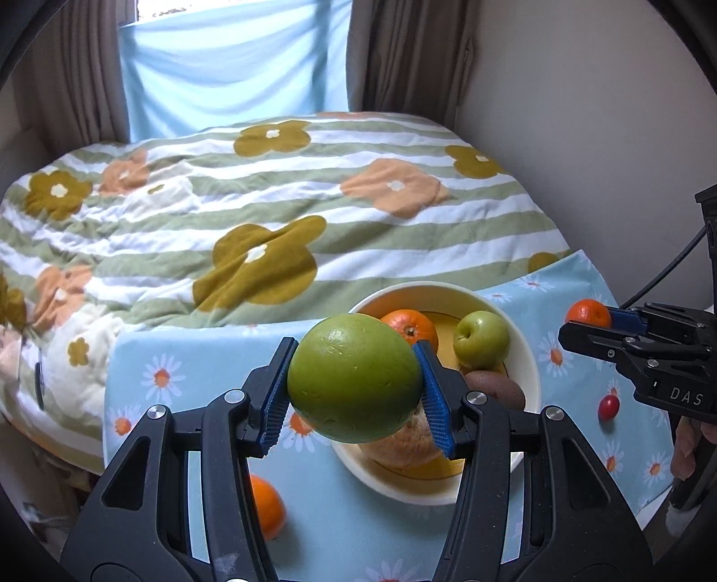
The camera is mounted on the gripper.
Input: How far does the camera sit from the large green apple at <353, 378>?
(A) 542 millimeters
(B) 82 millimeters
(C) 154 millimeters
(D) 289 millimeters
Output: (B)
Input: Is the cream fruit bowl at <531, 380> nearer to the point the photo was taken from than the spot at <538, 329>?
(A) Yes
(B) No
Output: (A)
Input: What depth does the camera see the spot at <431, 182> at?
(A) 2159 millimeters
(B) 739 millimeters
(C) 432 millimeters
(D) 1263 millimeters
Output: (B)
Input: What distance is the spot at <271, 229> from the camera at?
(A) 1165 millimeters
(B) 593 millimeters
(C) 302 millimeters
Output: (B)
